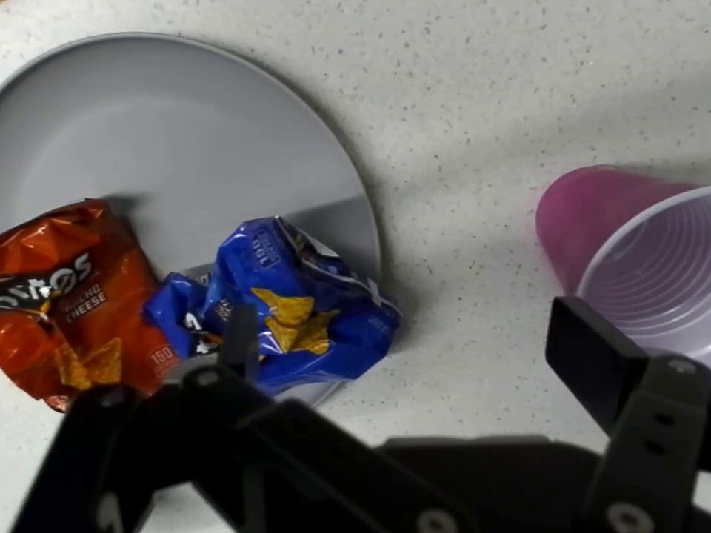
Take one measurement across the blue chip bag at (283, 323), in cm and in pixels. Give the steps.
Physical span ≈ 10.0 cm
Endpoints: (212, 271), (355, 377)
Apparent span = √((355 − 212)² + (377 − 271)²) = 178 px
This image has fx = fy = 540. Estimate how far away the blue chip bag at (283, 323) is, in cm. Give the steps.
Depth = focal length × physical span ÷ apparent span = 540 × 10.0 ÷ 178 = 30.3 cm
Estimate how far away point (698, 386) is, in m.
0.105
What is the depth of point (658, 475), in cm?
7.5
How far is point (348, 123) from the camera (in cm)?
30.2
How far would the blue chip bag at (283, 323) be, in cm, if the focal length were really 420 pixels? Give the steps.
Depth = focal length × physical span ÷ apparent span = 420 × 10.0 ÷ 178 = 23.6 cm
